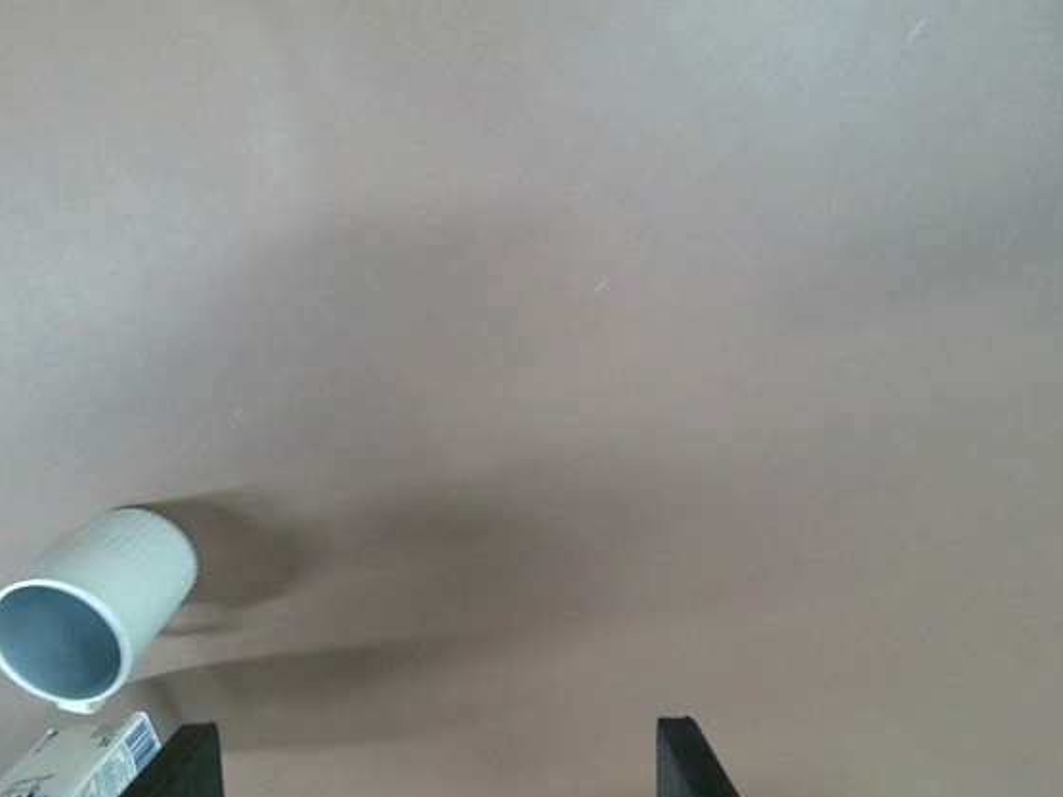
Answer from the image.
Query: What's the cup's width? In cm, please. Digits only.
Result: 8
Query: what is distance of the cup to the camera
In cm, please. Digits only.
Result: 44
